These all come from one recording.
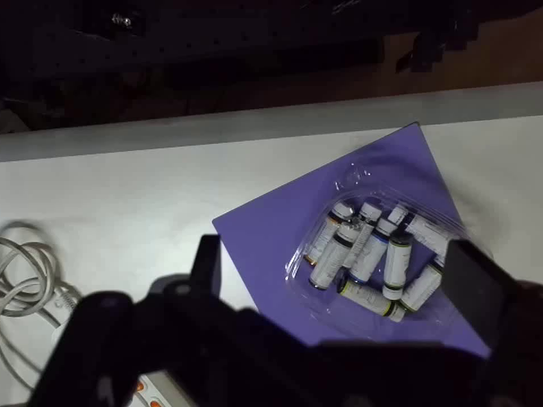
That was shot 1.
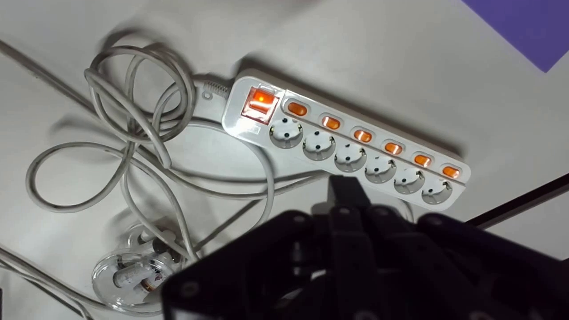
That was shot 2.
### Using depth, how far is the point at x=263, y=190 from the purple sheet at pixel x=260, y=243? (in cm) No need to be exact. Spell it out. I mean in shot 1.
Six centimetres.

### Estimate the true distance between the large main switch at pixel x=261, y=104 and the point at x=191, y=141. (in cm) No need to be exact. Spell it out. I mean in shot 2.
Twelve centimetres.

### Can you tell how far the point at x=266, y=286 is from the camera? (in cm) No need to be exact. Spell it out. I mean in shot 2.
Eleven centimetres.

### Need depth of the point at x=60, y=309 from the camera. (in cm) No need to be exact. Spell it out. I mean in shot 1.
Fifty-five centimetres.

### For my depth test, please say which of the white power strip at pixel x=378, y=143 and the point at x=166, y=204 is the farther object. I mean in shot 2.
The point at x=166, y=204.

